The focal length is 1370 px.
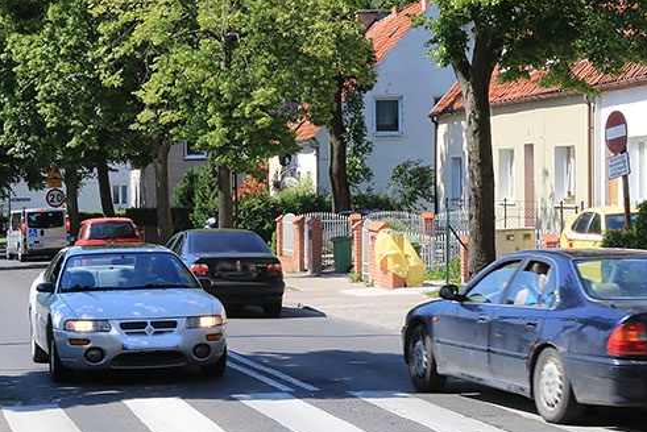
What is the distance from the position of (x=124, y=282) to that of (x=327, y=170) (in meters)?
40.9

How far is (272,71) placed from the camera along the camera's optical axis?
35733mm

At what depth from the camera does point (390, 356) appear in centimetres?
1758

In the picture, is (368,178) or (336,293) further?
(368,178)

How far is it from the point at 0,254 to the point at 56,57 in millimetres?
17255

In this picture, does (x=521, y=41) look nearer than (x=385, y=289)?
Yes

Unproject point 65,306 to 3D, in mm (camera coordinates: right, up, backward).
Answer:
(-2764, -966, -14558)

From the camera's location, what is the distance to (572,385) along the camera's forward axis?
1110cm

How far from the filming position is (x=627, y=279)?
456 inches

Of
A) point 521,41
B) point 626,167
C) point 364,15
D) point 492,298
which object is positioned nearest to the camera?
point 492,298

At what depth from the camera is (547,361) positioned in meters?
11.5

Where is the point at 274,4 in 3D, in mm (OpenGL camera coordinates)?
(-1273, 5499, -35837)

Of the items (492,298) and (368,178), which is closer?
(492,298)

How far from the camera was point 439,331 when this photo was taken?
13404 mm

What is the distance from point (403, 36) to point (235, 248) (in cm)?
3060

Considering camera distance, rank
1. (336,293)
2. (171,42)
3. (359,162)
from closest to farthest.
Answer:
(336,293)
(171,42)
(359,162)

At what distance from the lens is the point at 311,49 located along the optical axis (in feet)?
118

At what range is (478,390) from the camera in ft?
45.5

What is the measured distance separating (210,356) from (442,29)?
1043 centimetres

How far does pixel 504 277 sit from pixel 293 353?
5742mm

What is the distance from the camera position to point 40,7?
1685cm

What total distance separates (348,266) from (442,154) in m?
10.2

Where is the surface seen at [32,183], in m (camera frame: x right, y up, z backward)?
(-13.86, 1.55, -64.77)
